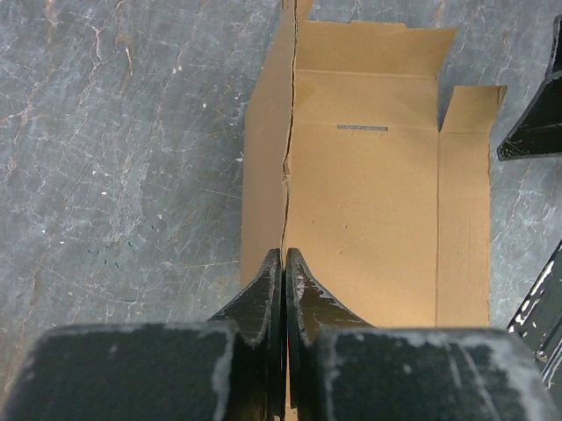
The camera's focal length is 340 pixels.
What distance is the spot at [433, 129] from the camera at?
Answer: 0.40 metres, roughly.
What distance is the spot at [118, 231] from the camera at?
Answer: 0.39 metres, roughly.
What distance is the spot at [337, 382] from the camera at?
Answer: 0.03 metres, roughly.
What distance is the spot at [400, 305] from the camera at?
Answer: 0.40 metres, roughly.
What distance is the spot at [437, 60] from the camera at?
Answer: 0.39 metres, roughly.
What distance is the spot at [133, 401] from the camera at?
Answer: 0.03 metres, roughly.
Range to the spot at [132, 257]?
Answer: The spot at [132, 257] sits about 0.39 metres away.
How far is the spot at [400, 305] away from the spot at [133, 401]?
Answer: It comes to 0.40 metres.
